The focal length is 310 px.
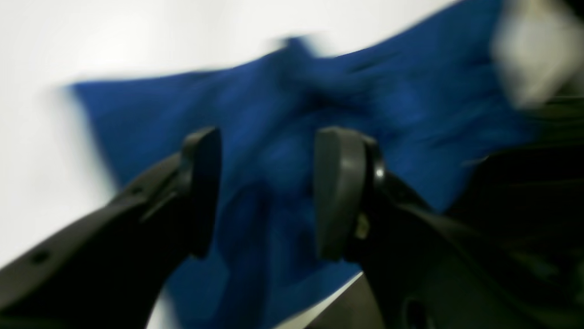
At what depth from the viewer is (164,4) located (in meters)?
0.189

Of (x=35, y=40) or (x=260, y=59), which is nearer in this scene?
(x=35, y=40)

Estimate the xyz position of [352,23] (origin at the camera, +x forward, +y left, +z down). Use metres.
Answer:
(0.277, -0.053, -0.126)

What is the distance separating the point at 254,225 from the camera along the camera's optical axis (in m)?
0.206

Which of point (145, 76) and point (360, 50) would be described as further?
point (360, 50)

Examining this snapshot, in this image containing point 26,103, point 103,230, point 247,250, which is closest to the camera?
point 103,230

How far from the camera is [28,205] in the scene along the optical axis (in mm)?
146

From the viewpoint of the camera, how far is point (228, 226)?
0.199 metres

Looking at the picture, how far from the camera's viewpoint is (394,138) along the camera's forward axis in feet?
0.888

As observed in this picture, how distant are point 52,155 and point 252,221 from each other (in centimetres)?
11.8

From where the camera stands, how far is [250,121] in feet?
0.686

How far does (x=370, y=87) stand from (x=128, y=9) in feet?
0.602

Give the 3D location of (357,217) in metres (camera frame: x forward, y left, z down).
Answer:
(0.091, -0.019, 0.015)

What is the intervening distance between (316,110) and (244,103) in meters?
0.056

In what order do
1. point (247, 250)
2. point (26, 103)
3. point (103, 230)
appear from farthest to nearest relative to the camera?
point (247, 250)
point (26, 103)
point (103, 230)

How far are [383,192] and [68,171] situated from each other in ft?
0.520

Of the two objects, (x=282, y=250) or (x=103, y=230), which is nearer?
(x=103, y=230)

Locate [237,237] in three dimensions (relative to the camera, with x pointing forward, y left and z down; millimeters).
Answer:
(201, 36, 47)

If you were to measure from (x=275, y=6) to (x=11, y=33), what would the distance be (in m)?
0.165

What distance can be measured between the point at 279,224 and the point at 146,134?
4.01 inches

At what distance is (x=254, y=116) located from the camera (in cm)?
21.1

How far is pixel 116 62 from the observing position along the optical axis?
0.563 feet

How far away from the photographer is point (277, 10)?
0.235 metres
